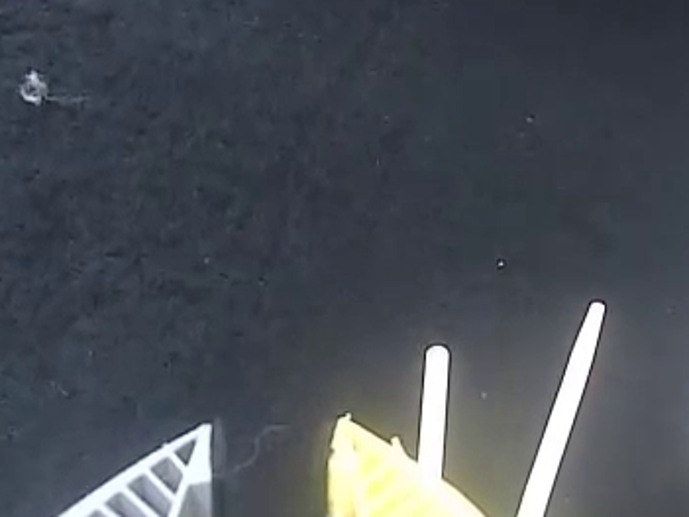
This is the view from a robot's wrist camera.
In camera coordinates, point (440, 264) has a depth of 23.9 centimeters.
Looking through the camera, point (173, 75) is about 24.6 centimeters away.
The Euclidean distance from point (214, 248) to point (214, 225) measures 0.7 centimeters.
